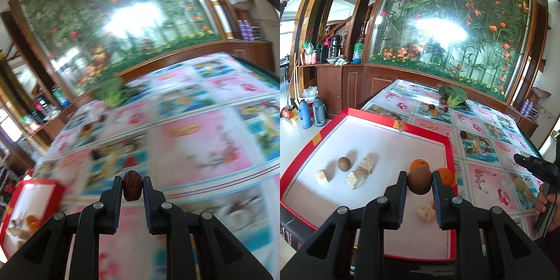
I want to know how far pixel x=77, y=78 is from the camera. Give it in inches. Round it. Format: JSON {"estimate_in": 49}
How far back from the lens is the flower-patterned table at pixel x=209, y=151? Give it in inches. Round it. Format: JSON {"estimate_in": 6}
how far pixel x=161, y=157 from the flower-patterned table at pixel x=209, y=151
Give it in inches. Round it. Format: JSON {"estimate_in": 3}
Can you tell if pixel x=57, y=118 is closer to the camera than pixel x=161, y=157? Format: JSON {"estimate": false}
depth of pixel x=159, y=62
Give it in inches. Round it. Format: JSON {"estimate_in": 41}
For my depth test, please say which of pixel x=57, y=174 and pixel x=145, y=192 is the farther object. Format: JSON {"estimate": "pixel x=57, y=174"}
